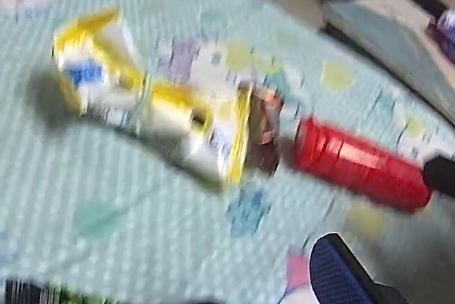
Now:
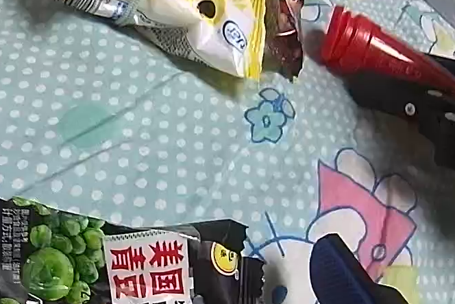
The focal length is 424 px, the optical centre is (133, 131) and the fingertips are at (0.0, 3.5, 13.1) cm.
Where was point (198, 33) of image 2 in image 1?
[189, 144]
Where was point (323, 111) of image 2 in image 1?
[294, 204]
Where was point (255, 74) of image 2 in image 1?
[236, 177]
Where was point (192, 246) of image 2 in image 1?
out of view
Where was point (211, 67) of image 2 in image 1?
[199, 172]
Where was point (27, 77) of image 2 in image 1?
[46, 176]
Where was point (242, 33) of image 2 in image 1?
[227, 141]
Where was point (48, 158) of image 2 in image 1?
[67, 247]
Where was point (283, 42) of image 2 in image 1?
[261, 147]
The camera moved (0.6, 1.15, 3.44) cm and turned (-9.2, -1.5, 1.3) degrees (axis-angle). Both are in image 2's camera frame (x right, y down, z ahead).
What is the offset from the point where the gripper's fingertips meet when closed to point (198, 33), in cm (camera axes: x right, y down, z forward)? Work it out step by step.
Match in image 1: (189, 144)
Lens distortion: small
With the camera's turn undone = (189, 144) rotated by (9.2, 1.5, -1.3) degrees = (200, 74)
Shift in y = 74 - 33 = 41 px
Pixels from centre = 74 - 131 = -57 px
Depth = (focal length · move down - pixels from centre · move ahead) / shift = (424 · 1.15 - (-57) · 3.44) / 41 = (487.6 - (-196.08)) / 41 = 683.68 / 41 = 16.7 cm
Right of the camera = (x - centre x) · depth / focal length = (198 - 133) · 16.7 / 424 = 2.6 cm
Down from the camera = (y - centre y) · depth / focal length = (33 - 131) · 16.7 / 424 = -3.9 cm
From the fingertips = (right, down, depth) - fingertips = (2.6, -3.9, 16.7) - (0.0, 3.5, 13.1) = (2.6, -7.4, 3.6) cm
Between the fingers? no
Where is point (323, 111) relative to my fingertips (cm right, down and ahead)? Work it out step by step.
Match in image 1: (294, 204)
Lens distortion: too large to triangulate
Estimated depth ≈ 17.5 cm
Right of the camera ≈ 8.5 cm
Down from the camera ≈ -0.9 cm
From the fingertips = (right, down, depth) - fingertips = (8.5, -0.9, 17.5) - (0.0, 3.5, 13.1) = (8.5, -4.4, 4.4) cm
Between the fingers? no
